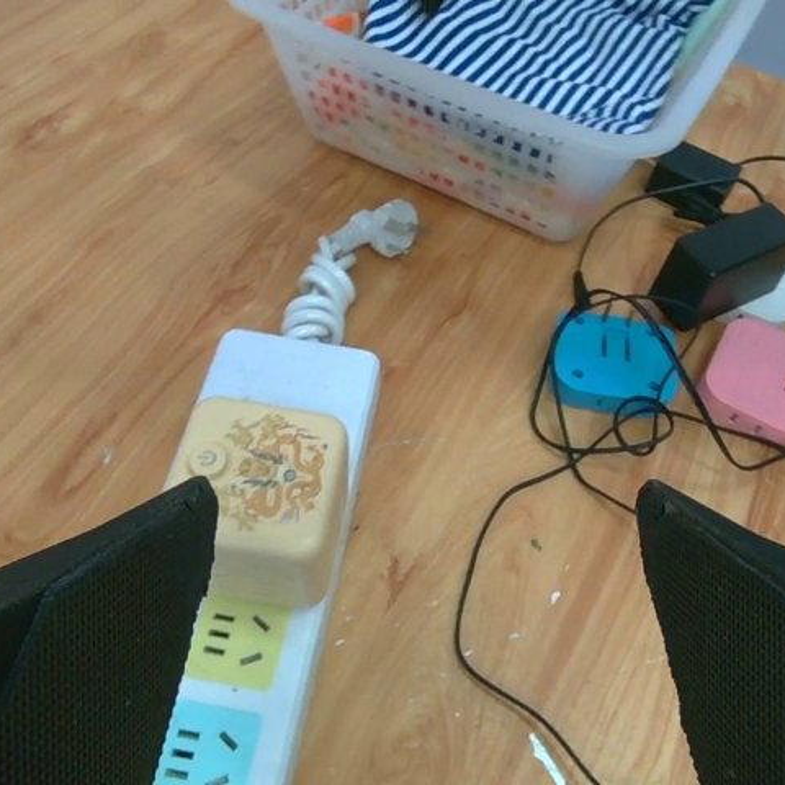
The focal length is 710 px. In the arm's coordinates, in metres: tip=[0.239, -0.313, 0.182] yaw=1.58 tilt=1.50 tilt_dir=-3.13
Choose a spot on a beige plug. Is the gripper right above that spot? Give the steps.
Beige plug: at (270, 450)
Where the gripper would land: (403, 688)
Offset right in the picture ≈ -0.050 m
Offset up in the picture ≈ 0.054 m
Picture right, in the arm's axes = (cos(yaw), sin(yaw)) = (cos(1.58), sin(1.58)) = (-0.009, 1.000)
Picture up, in the arm's axes = (-sin(yaw), cos(yaw)) = (-1.000, -0.009)
Move = offset right · picture right + offset up · picture up = -0.050 · (-0.009, 1.000) + 0.054 · (-1.000, -0.009) = (-0.054, -0.050) m
New position = tip + move = (0.239, -0.313) + (-0.054, -0.050) = (0.185, -0.363) m
Length of the move = √((-0.054)² + (-0.050)²) = 0.074 m
Lined up (within 0.02 m)? 0.074 ≥ 0.02, so no
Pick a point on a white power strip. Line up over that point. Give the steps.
White power strip: at (283, 372)
Where the gripper would land: (403, 688)
Offset right in the picture ≈ -0.062 m
Offset up in the picture ≈ 0.131 m
Picture right, in the arm's axes = (cos(yaw), sin(yaw)) = (cos(1.58), sin(1.58)) = (-0.009, 1.000)
Picture up, in the arm's axes = (-sin(yaw), cos(yaw)) = (-1.000, -0.009)
Move = offset right · picture right + offset up · picture up = -0.062 · (-0.009, 1.000) + 0.131 · (-1.000, -0.009) = (-0.130, -0.063) m
New position = tip + move = (0.239, -0.313) + (-0.130, -0.063) = (0.109, -0.376) m
Length of the move = √((-0.130)² + (-0.063)²) = 0.144 m
Lined up before moving (within 0.02 m)? 0.144 ≥ 0.02, so no
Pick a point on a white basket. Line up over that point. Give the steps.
White basket: at (525, 164)
Where the gripper would land: (403, 688)
Offset right in the picture ≈ 0.054 m
Offset up in the picture ≈ 0.252 m
Picture right, in the arm's axes = (cos(yaw), sin(yaw)) = (cos(1.58), sin(1.58)) = (-0.009, 1.000)
Picture up, in the arm's axes = (-sin(yaw), cos(yaw)) = (-1.000, -0.009)
Move = offset right · picture right + offset up · picture up = 0.054 · (-0.009, 1.000) + 0.252 · (-1.000, -0.009) = (-0.252, 0.052) m
New position = tip + move = (0.239, -0.313) + (-0.252, 0.052) = (-0.013, -0.261) m
Length of the move = √((-0.252)² + 0.052²) = 0.257 m
Lined up before moving (within 0.02 m)? 0.257 ≥ 0.02, so no
